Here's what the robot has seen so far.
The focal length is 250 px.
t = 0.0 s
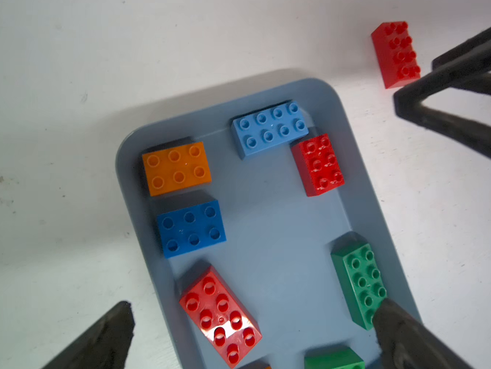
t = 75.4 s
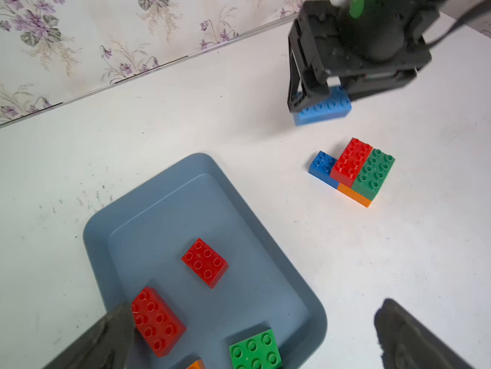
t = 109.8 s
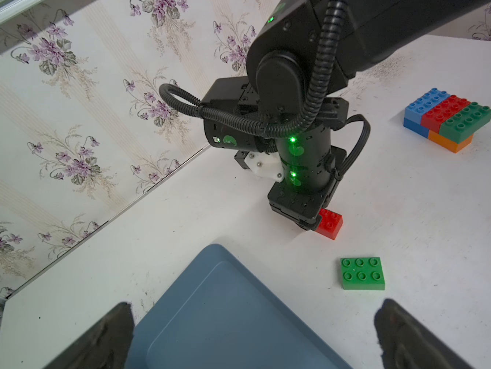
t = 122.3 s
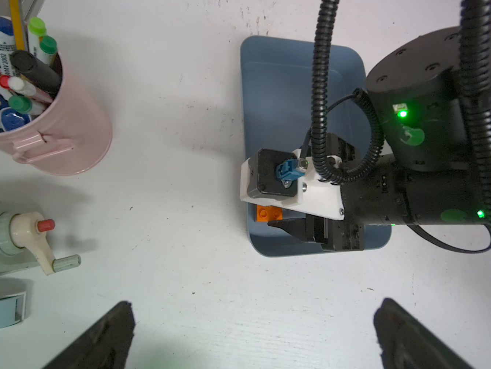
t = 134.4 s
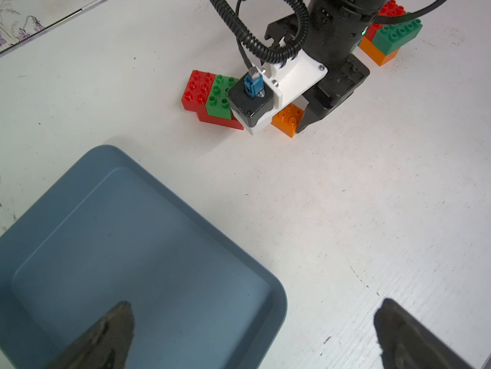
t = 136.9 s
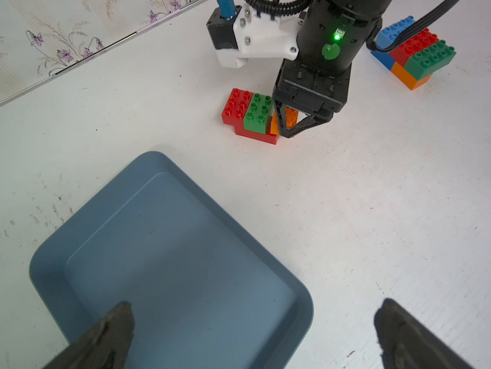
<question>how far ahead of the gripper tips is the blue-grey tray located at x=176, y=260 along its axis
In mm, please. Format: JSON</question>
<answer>{"answer_mm": 160}</answer>
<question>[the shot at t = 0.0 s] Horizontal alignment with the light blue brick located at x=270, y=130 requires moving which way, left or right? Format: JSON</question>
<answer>{"answer": "right"}</answer>
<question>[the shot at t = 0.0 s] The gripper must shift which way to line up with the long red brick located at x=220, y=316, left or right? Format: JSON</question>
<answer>{"answer": "left"}</answer>
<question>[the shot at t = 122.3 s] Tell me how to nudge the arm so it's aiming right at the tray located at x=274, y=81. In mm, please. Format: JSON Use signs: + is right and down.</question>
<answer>{"right_mm": 27, "down_mm": -35}</answer>
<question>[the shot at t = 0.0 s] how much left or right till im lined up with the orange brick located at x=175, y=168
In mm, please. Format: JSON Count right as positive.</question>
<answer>{"right_mm": -64}</answer>
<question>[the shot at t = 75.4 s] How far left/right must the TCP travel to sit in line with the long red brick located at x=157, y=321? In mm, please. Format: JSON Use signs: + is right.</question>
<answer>{"right_mm": -108}</answer>
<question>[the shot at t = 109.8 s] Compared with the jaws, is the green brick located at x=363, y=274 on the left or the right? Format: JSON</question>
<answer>{"answer": "right"}</answer>
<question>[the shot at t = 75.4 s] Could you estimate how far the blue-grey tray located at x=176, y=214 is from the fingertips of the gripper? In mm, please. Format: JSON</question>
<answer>{"answer_mm": 286}</answer>
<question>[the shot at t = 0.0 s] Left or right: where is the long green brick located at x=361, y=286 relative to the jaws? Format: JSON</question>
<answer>{"answer": "right"}</answer>
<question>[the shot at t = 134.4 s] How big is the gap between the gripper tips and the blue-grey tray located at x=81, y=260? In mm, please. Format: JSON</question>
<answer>{"answer_mm": 271}</answer>
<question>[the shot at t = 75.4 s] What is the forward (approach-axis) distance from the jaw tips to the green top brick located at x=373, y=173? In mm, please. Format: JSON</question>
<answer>{"answer_mm": 231}</answer>
